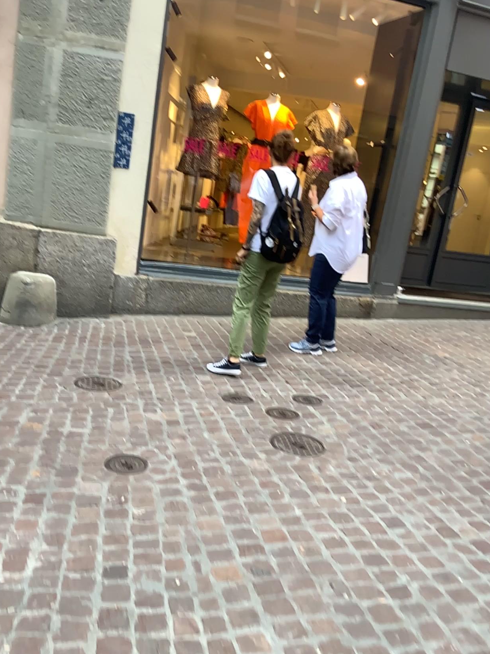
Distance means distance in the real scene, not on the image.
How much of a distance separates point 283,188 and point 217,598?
9.28ft

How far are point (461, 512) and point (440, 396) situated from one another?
1695 mm

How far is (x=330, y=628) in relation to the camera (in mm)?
1944

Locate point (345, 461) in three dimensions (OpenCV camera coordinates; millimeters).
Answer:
(508, 681, 3200)

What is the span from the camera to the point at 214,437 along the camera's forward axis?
131 inches

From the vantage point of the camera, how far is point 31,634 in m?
1.77

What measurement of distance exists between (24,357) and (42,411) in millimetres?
1011

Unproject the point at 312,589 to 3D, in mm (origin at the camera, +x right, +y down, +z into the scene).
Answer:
(230, 887, 2131)

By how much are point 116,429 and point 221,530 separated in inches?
42.7

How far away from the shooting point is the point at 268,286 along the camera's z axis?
14.7ft

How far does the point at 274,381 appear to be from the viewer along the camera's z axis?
14.4 ft

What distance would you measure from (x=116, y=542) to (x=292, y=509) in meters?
0.76

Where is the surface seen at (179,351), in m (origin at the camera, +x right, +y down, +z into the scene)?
(-0.50, 0.19, 4.81)

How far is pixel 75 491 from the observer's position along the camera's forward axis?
2.61 m

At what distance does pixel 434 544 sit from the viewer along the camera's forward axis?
249 cm

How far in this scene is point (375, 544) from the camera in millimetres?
2449

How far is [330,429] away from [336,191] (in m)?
2.00

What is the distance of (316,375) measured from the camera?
15.1ft
